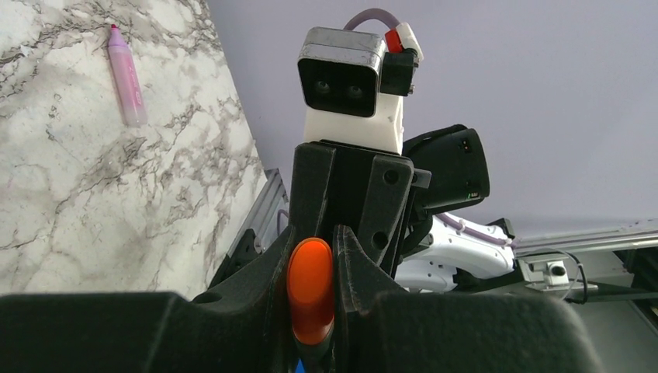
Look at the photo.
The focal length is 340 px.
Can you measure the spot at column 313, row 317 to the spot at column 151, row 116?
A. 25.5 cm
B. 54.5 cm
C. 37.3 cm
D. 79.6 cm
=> C.
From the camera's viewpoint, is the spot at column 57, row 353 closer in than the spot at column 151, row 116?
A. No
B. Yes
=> B.
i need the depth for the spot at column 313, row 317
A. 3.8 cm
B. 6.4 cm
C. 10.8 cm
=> C.
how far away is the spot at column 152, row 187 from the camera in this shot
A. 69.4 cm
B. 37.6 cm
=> B.
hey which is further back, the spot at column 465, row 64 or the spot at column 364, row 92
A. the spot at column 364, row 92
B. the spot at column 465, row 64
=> B.
